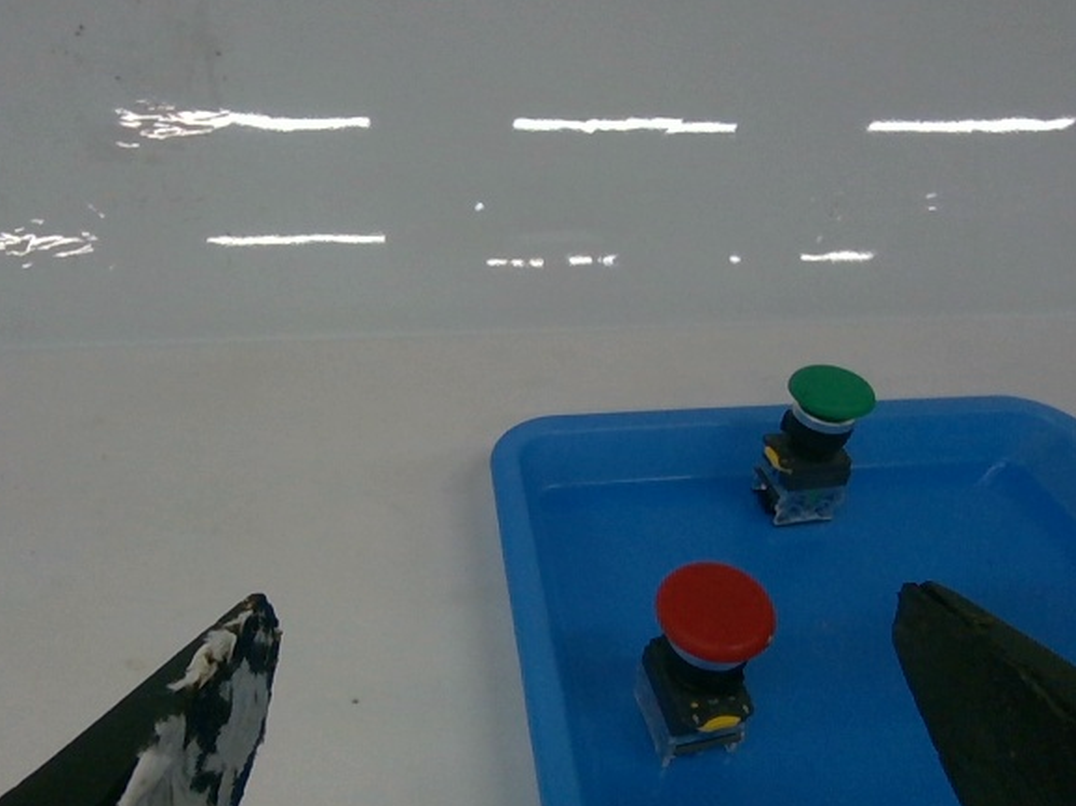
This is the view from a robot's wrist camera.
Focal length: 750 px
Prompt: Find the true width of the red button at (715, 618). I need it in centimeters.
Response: 4cm wide.

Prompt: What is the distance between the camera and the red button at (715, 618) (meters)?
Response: It's roughly 0.24m from the lens.

